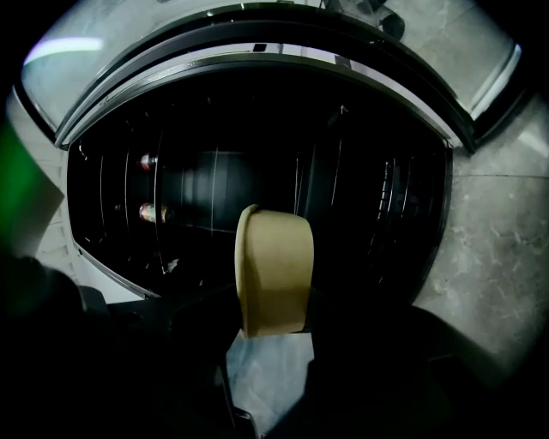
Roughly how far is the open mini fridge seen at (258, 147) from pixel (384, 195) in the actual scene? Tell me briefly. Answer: 16.0 inches or so.
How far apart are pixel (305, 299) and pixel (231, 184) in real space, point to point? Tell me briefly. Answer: It comes to 16.6 inches.
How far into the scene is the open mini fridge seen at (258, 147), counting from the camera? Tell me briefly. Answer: 15.8 inches.
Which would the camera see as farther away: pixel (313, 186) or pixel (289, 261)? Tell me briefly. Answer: Looks like pixel (313, 186).
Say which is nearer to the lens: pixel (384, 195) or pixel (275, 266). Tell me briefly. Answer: That's pixel (275, 266).
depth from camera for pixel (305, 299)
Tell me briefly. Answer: Depth: 3.3 inches.
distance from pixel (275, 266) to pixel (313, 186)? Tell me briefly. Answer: About 9.7 inches apart.
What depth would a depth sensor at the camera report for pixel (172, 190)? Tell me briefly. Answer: Pixel (172, 190) sits about 16.0 inches away.
